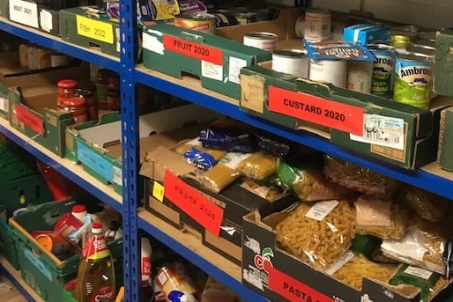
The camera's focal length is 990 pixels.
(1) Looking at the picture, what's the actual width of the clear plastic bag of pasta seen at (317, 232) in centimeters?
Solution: 14
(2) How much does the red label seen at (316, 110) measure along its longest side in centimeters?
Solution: 19
